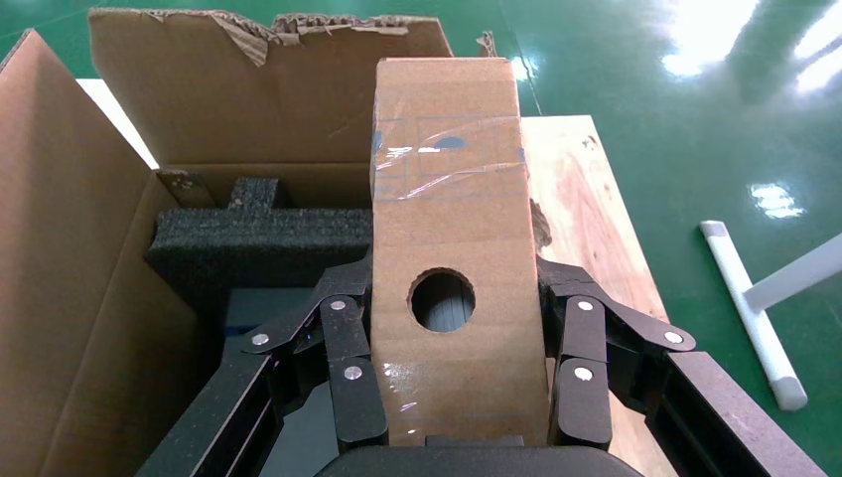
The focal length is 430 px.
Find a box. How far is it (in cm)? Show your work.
Location: (448, 249)
Edges: (373, 251), (535, 251)
Apparent size = 535 - 373 = 162 px
Real size ≈ 4.8 cm
Distance from the camera = focal length * real size / apparent size = 430 * 4.8 / 162 = 12.7 cm
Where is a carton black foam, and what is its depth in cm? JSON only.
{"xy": [258, 243], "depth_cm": 37.7}
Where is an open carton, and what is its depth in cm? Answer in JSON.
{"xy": [88, 249], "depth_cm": 31.7}
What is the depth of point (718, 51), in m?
1.96
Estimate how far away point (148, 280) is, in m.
0.38
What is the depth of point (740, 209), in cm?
158.1
